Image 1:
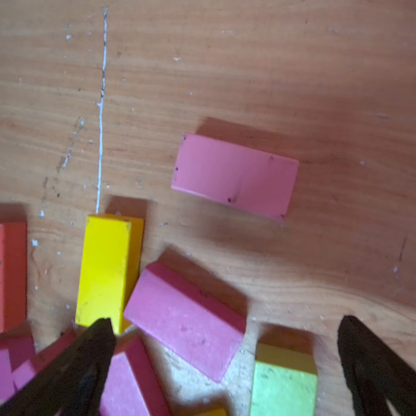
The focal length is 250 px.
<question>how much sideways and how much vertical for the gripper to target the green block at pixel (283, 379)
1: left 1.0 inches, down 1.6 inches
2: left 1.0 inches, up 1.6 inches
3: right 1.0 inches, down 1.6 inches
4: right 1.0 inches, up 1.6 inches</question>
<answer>3</answer>
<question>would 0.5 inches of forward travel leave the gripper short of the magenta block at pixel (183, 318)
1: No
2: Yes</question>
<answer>2</answer>
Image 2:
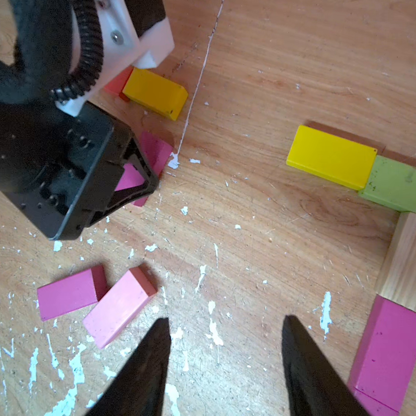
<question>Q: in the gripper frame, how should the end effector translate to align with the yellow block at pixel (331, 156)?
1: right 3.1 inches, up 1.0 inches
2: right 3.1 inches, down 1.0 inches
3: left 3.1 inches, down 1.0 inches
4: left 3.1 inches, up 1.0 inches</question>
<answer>1</answer>
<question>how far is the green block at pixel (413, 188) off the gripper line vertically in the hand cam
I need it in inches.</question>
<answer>Up 0.4 inches.</answer>
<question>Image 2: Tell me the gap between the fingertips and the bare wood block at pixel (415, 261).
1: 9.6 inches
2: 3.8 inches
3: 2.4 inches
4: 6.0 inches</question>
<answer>4</answer>
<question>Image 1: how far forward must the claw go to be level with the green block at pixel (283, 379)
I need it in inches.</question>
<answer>0.2 inches.</answer>
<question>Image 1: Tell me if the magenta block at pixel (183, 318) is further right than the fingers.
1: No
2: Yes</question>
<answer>1</answer>
